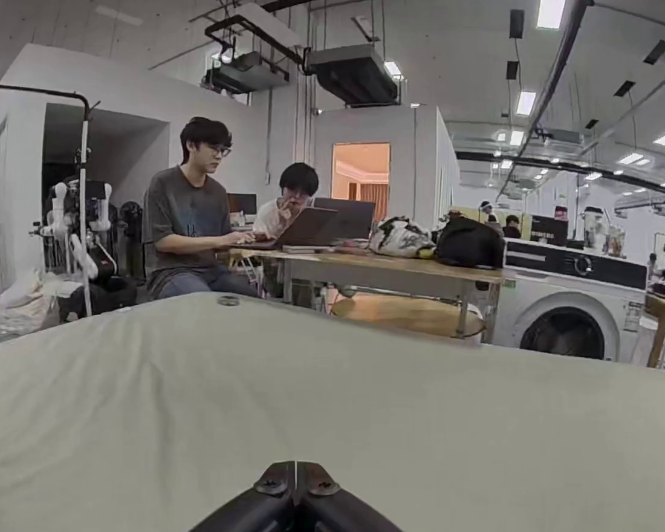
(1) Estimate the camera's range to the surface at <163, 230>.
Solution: 1.39 meters from the camera.
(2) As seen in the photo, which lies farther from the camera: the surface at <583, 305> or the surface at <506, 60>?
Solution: Looks like the surface at <506, 60>.
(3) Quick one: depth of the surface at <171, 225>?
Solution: About 1.42 meters.
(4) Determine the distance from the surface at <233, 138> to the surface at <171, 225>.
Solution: It's about 4.73 meters.
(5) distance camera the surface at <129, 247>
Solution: That's 4.11 meters.
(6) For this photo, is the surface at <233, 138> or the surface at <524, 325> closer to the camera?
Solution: The surface at <524, 325>, I think.
